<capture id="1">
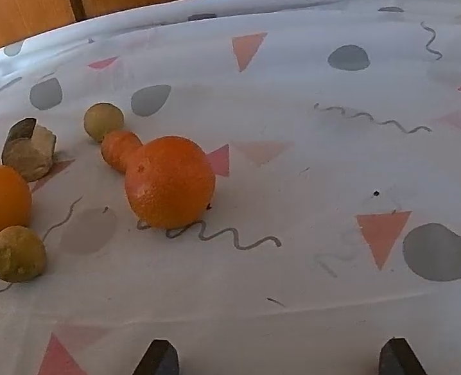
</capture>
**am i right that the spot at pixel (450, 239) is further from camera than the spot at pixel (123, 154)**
nope

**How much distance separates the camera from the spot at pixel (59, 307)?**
145 millimetres

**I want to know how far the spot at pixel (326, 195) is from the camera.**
170 millimetres

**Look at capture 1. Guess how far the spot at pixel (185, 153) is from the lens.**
160 millimetres

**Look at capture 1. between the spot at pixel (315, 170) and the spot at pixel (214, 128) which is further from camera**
the spot at pixel (214, 128)

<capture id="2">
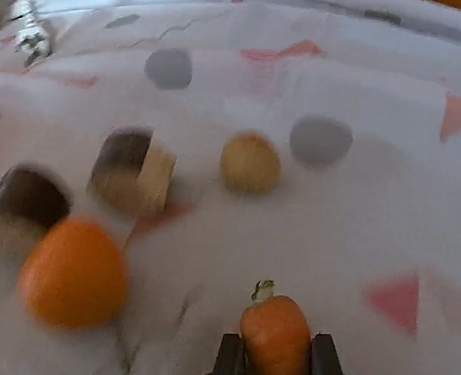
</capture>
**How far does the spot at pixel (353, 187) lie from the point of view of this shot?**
167 millimetres

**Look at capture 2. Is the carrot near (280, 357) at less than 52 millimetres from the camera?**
nope

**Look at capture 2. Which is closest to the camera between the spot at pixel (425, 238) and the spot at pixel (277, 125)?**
the spot at pixel (425, 238)

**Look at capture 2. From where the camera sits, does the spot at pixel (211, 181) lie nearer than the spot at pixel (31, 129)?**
yep

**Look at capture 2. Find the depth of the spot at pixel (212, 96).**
214 millimetres

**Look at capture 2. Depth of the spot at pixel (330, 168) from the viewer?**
175 millimetres

